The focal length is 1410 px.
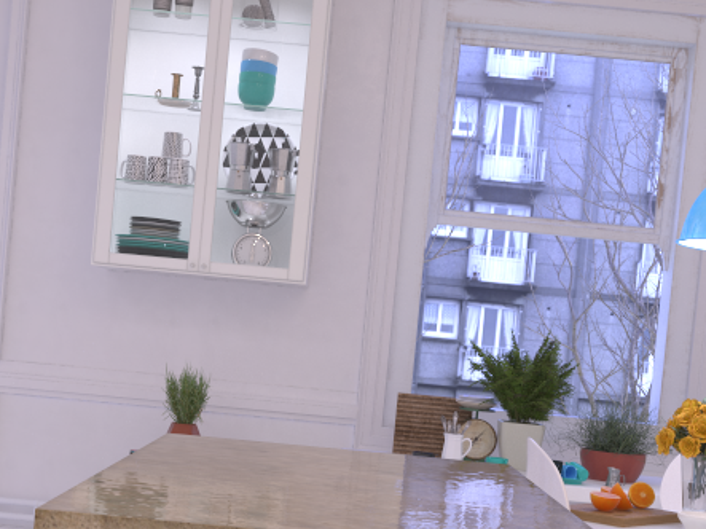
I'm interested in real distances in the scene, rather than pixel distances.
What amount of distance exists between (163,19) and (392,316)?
148 cm

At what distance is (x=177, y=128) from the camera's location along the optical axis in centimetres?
541

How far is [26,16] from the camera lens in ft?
19.0

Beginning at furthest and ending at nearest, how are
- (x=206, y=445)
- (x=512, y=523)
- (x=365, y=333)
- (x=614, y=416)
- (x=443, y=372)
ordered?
1. (x=443, y=372)
2. (x=365, y=333)
3. (x=614, y=416)
4. (x=206, y=445)
5. (x=512, y=523)

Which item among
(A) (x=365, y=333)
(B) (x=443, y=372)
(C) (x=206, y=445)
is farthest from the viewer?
(B) (x=443, y=372)

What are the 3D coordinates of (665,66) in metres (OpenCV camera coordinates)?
(1.29, -0.82, 5.99)

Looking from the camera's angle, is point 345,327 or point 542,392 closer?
point 542,392

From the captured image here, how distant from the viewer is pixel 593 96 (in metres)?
5.98

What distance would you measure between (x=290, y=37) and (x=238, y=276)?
92cm

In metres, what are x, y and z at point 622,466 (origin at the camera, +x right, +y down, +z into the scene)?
(0.96, 0.72, 5.02)

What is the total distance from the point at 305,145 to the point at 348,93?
1.65 feet

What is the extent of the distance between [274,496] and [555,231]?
425 centimetres

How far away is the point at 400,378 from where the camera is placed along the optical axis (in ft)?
19.0

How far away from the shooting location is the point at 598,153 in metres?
5.97

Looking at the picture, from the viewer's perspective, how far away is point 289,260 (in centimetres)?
539

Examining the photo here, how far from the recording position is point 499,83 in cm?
598

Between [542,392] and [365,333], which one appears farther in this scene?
[365,333]

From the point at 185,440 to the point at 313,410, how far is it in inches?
127

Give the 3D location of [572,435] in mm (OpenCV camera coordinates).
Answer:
(819, 638, 5242)

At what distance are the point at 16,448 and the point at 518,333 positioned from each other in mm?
4188

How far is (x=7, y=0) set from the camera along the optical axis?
19.3 feet

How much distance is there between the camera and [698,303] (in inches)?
228

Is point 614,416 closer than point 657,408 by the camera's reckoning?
Yes
